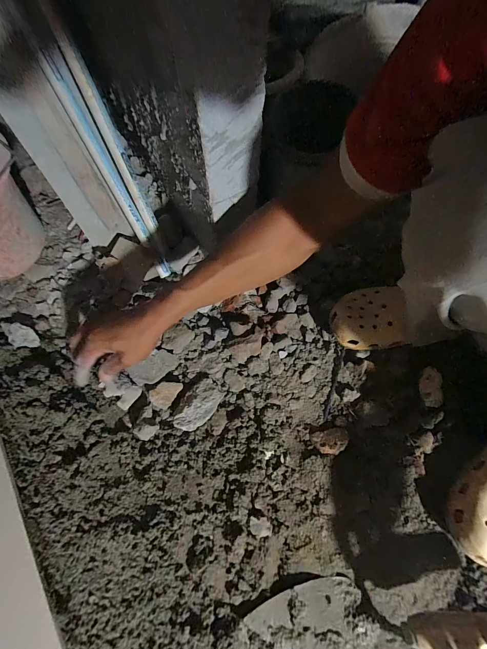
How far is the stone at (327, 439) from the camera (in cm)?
43.1
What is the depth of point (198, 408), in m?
0.436
